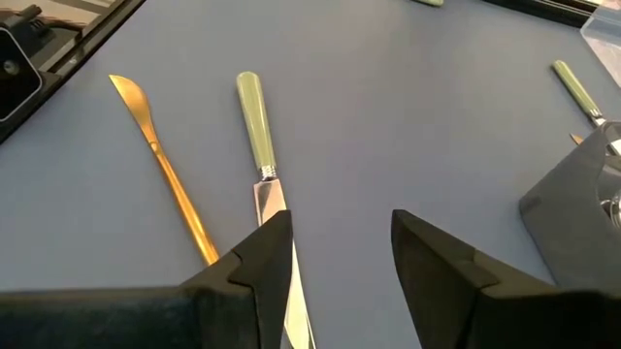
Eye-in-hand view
Query: To wedge a folded napkin into the gap between the shiny gold-toned knife at (130, 91) and the tan knife at (268, 189), which side of the tan knife at (268, 189) should it go against, from the camera's view: right or left?
Result: left
Query: Suppose the lens faces south horizontally: is the shiny gold-toned knife at (130, 91) more to the east or west of the image centre?
Result: east
Query: If you crop this photo a little at a time from the top edge, which of the tan knife at (268, 189) or the shiny gold-toned knife at (130, 91) gets cut off first?
Result: the shiny gold-toned knife
